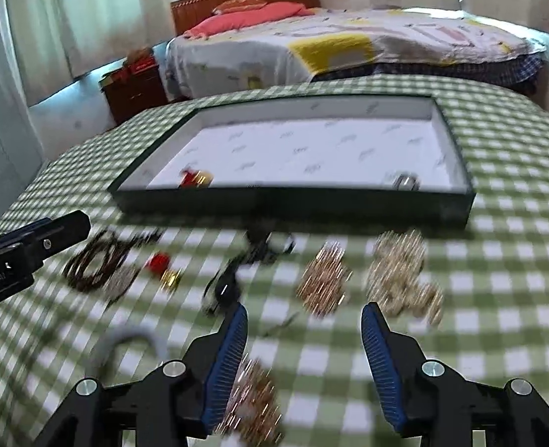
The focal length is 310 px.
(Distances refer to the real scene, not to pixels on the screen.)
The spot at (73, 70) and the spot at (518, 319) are 270.8 centimetres apart.
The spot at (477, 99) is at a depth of 37.1 centimetres.
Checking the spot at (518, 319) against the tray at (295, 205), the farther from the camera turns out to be the tray at (295, 205).
